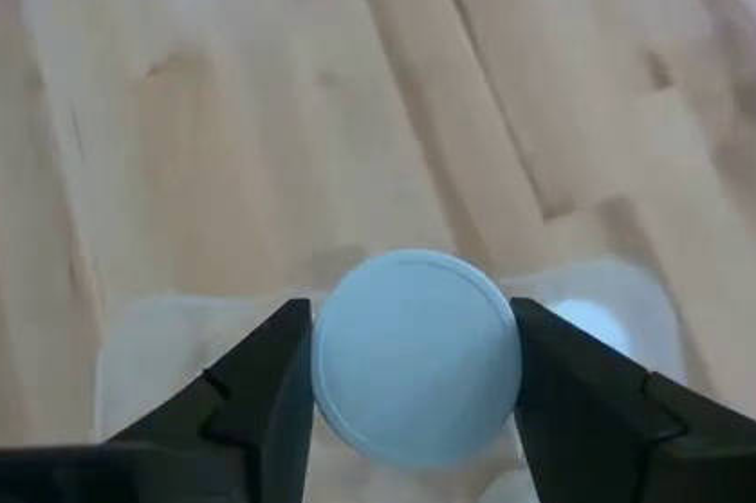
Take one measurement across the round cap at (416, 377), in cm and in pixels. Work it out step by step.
Physical size ≈ 3.5 cm
Edges: (416, 249), (416, 467)
Size in the image = 467 - 249 = 218 px
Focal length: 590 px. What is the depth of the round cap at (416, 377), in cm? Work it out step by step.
Distance from the camera = focal length * physical size / size in the image = 590 * 3.5 / 218 = 9.5 cm
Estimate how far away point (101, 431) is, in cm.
27.7
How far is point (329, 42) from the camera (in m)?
0.301
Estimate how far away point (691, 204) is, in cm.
28.1
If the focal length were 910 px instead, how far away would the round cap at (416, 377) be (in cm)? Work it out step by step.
Distance from the camera = focal length * physical size / size in the image = 910 * 3.5 / 218 = 14.6 cm
